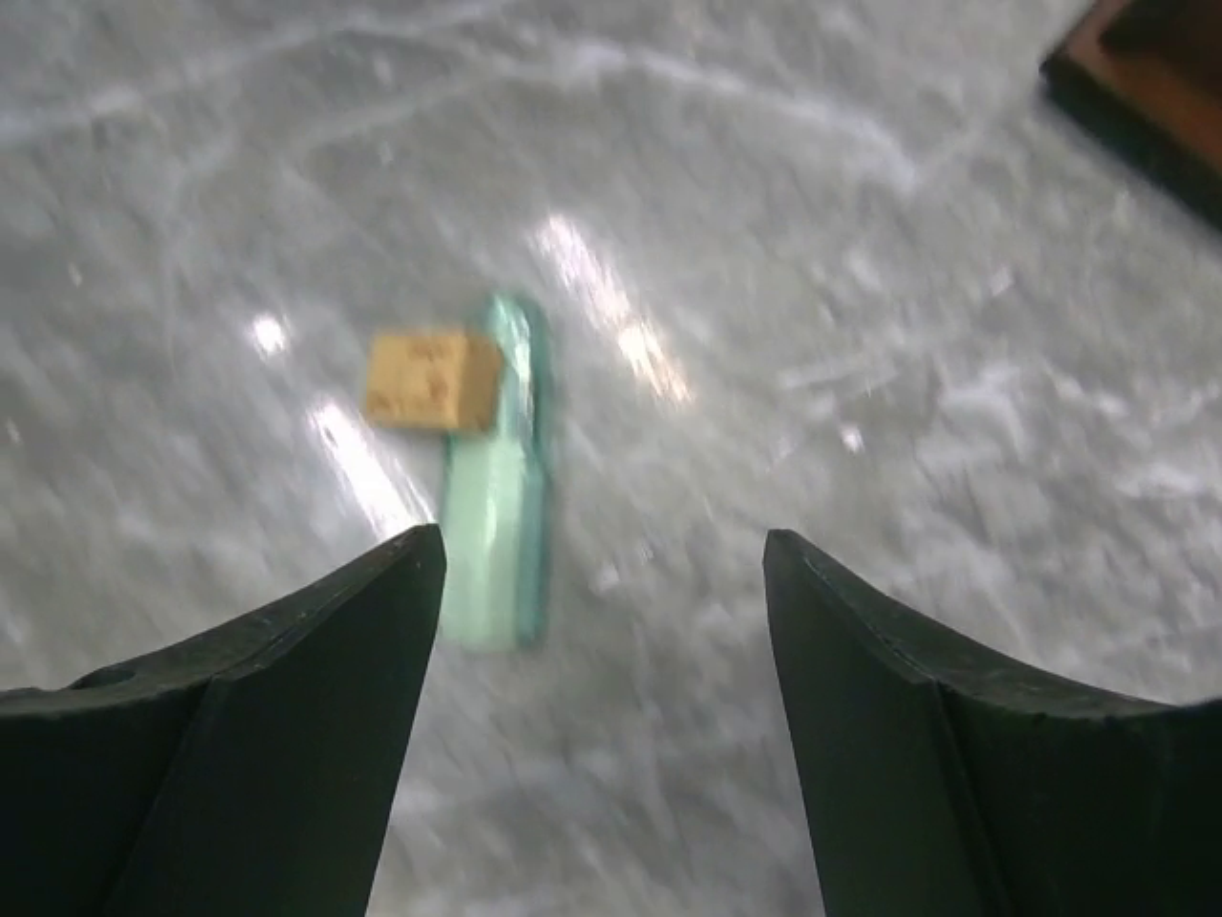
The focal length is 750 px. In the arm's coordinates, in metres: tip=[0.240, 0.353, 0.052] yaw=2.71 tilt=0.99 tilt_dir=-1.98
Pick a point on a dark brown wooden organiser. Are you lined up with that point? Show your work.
Dark brown wooden organiser: pixel (1135, 71)
Going straight down, the gripper lands at: (613, 546)
Error right in the image ≈ 0.126 m
Error up in the image ≈ 0.112 m
Image right, in the arm's axes = (cos(yaw), sin(yaw)) = (cos(2.71), sin(2.71)) = (-0.908, 0.418)
Image up, in the arm's axes = (-sin(yaw), cos(yaw)) = (-0.418, -0.908)
Move = error right * image right + error up * image up = 0.126 * (-0.908, 0.418) + 0.112 * (-0.418, -0.908) = (-0.161, -0.049) m
Goal = tip + move = (0.240, 0.353) + (-0.161, -0.049) = (0.079, 0.304) m
Length of the move = sqrt((-0.161)^2 + (-0.049)^2) = 0.168 m
Lined up (within 0.02 m)? 0.168 >= 0.02, so no
